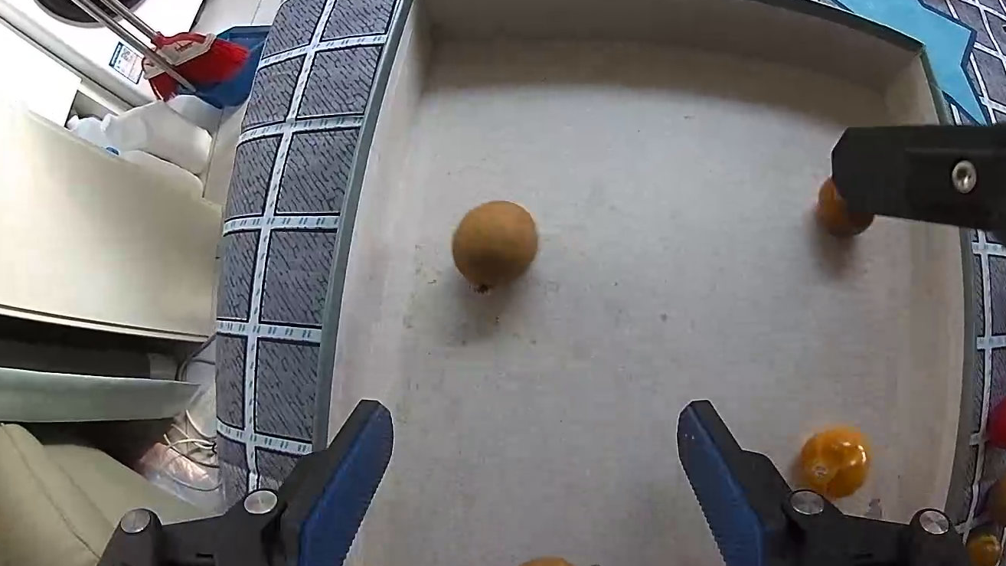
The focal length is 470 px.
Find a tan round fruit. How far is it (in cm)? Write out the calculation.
Position in the image: (494, 243)
Opposite edges: (452, 258), (537, 230)
Size in pixels = √((537 - 452)² + (258 - 230)²) = 89 px
Real size ≈ 2.7 cm
Depth = focal length · real size / size in pixels = 470 · 2.7 / 89 = 14.3 cm
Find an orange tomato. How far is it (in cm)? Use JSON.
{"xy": [835, 460], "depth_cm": 11.5}
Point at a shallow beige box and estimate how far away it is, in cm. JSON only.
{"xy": [408, 81], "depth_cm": 15.5}
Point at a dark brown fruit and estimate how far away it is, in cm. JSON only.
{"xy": [841, 215], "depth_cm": 13.4}
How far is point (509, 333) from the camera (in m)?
0.150
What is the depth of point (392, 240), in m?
0.158
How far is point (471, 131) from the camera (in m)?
0.164
